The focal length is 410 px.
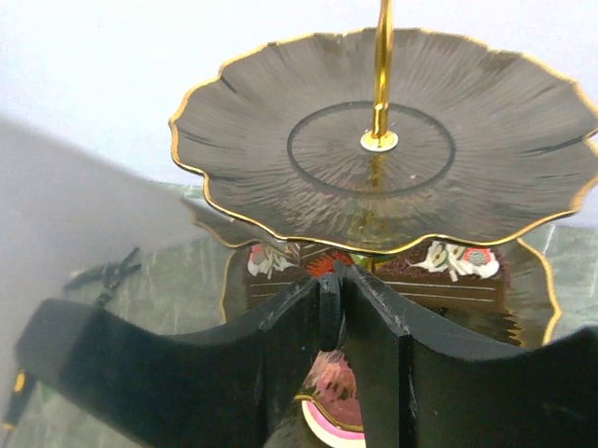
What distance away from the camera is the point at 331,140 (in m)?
0.188

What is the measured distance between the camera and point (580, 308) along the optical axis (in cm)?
37.4

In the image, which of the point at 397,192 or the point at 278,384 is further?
the point at 397,192

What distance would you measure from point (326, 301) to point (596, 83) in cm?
35.2

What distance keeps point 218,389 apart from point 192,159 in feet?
0.378

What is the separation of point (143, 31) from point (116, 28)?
0.108ft

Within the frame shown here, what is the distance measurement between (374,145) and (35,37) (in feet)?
1.553

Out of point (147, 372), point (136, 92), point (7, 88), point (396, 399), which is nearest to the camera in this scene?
point (147, 372)

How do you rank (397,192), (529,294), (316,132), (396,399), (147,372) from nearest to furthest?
(147,372) < (396,399) < (397,192) < (316,132) < (529,294)

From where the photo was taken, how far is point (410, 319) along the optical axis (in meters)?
0.088

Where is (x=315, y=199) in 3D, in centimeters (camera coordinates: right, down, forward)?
(0.6, -1.0, 16.0)

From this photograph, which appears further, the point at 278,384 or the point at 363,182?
the point at 363,182

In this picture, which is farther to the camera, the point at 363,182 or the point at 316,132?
the point at 316,132

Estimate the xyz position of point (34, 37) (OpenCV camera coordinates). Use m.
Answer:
(-0.310, -0.218, 0.455)

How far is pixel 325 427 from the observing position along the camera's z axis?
29.4 centimetres

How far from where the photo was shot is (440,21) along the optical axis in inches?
13.37

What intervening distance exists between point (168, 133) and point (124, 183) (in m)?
0.123

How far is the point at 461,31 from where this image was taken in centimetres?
34.1

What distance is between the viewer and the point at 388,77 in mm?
169

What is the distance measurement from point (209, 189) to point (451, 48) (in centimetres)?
15.0

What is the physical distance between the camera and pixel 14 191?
2.267 feet

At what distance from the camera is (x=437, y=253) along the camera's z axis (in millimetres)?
234

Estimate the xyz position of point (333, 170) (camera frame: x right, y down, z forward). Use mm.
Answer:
(14, -23, 174)
